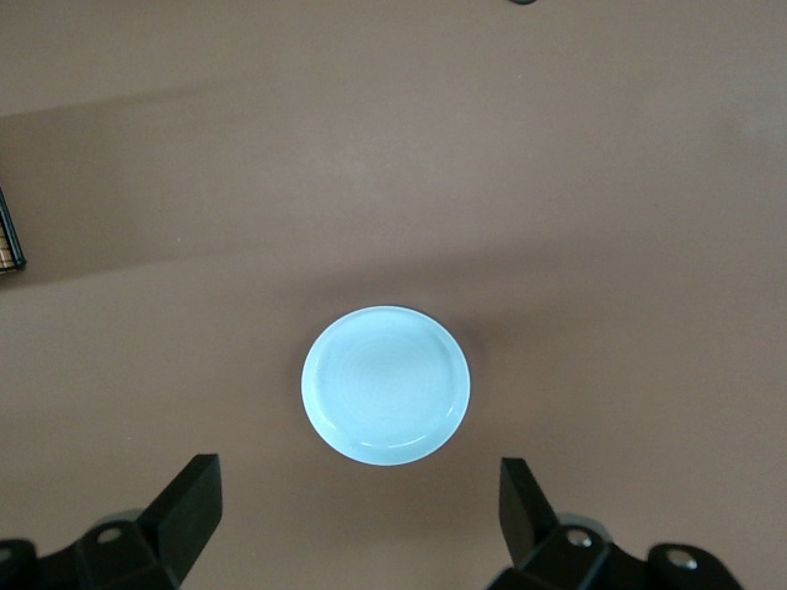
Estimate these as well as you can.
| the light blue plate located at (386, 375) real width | 18.6 centimetres. |
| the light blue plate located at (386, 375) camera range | 53.6 centimetres. |
